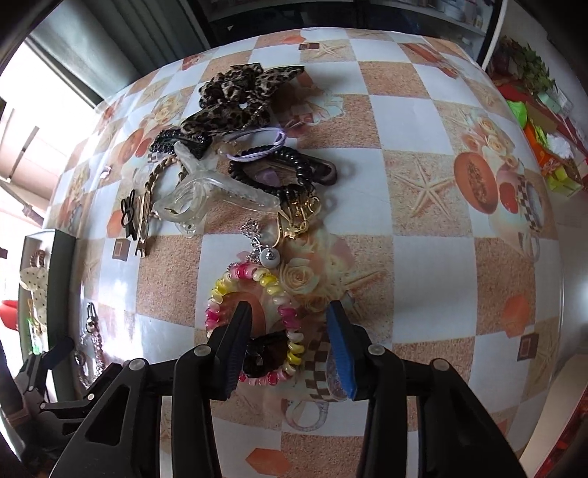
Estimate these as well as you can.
Distance from camera: which is greater, the spot at x=325, y=74 or the spot at x=234, y=295? Answer: the spot at x=325, y=74
Q: distance between the spot at x=310, y=106 and the spot at x=234, y=295? Roughly is fine. Answer: Just about 6 inches.
How much distance separates the camera from the spot at x=111, y=159? Roughly is fine. Answer: It's about 8 inches away.
The spot at x=133, y=345 — depth? Roughly is fine. Answer: That's 6 inches.
From this vantage point, how far off is the spot at x=310, y=106? Roughly is fine. Answer: About 7 inches.
Work out how far the spot at x=117, y=243 is from the camera's viewpoint. Roughly is fine. Answer: Around 7 inches.
